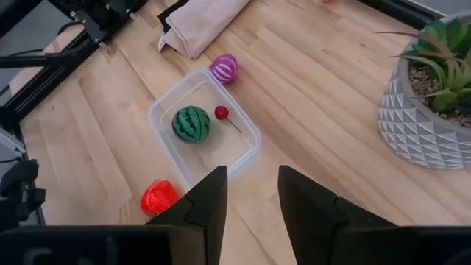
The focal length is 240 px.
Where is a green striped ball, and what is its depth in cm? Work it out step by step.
Pixel: (190, 123)
Edge pixels: (171, 124), (210, 124)
Apparent size = 210 - 171 = 39 px
Real size: about 6.0 cm
Depth = focal length * real size / apparent size = 240 * 6.0 / 39 = 36.9 cm
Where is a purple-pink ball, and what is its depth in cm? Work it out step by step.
Pixel: (224, 69)
Edge pixels: (215, 57), (235, 77)
Apparent size = sqrt((235 - 215)^2 + (77 - 57)^2) = 28 px
Real size: about 4.7 cm
Depth = focal length * real size / apparent size = 240 * 4.7 / 28 = 40.3 cm
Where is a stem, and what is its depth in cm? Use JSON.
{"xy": [220, 112], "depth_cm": 40.5}
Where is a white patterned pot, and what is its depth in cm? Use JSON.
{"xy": [426, 110], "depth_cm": 20.9}
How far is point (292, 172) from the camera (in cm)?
9.7
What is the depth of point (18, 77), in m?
0.678
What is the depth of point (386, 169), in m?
0.311
